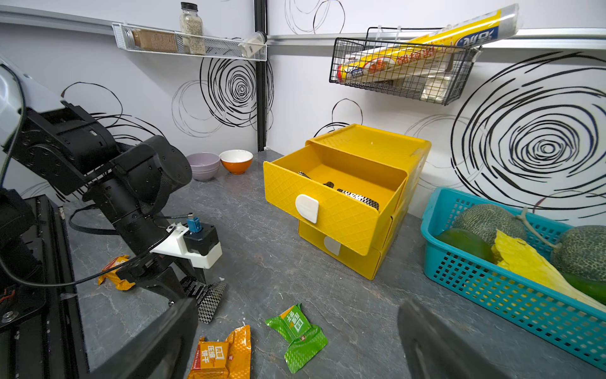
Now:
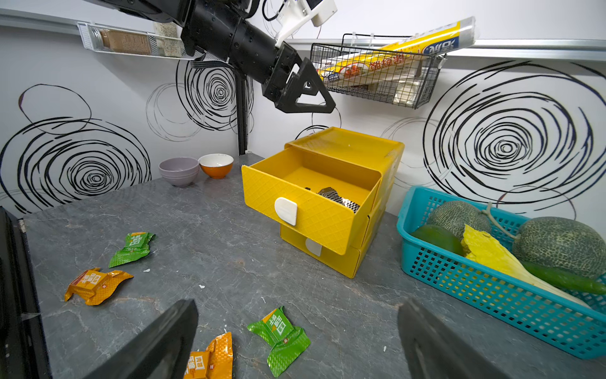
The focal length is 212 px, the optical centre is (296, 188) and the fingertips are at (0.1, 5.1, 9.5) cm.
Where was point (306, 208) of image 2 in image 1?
[327, 206]
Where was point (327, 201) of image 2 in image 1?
[350, 199]
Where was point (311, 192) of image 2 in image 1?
[333, 190]
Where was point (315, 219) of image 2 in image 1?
[337, 218]
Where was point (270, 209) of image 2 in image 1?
[290, 206]
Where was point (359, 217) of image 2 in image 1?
[382, 217]
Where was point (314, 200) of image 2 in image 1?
[336, 198]
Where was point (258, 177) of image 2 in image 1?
[280, 174]
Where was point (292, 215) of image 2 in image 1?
[313, 212]
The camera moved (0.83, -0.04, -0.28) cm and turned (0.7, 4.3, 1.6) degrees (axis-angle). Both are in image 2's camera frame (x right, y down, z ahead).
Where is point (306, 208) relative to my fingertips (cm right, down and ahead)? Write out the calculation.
In image 1: (327, 206)
Lens distortion: small
Corrected for the turn = (327, 206) rotated by (-0.7, -4.3, -1.6) degrees = (311, 208)
Parallax in x = 311 − 306 = 5 px, too small to triangulate
Estimated depth ≈ 28.2 cm
Right of the camera ≈ 1.2 cm
Down from the camera ≈ 2.5 cm
From the fingertips = (right, down, depth) − fingertips = (1.2, 2.5, 28.2) − (0.1, 5.1, 9.5) = (1.1, -2.6, 18.7) cm
Between the fingers? no
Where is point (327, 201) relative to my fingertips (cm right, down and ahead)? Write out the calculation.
In image 1: (350, 199)
Lens distortion: small
Corrected for the turn = (350, 199) rotated by (-0.7, -4.3, -1.6) degrees = (334, 200)
Parallax in x = 334 − 327 = 7 px, too small to triangulate
Estimated depth ≈ 25.9 cm
Right of the camera ≈ 3.8 cm
Down from the camera ≈ 1.4 cm
From the fingertips = (right, down, depth) − fingertips = (3.8, 1.4, 25.9) − (0.1, 5.1, 9.5) = (3.7, -3.7, 16.4) cm
Between the fingers? no
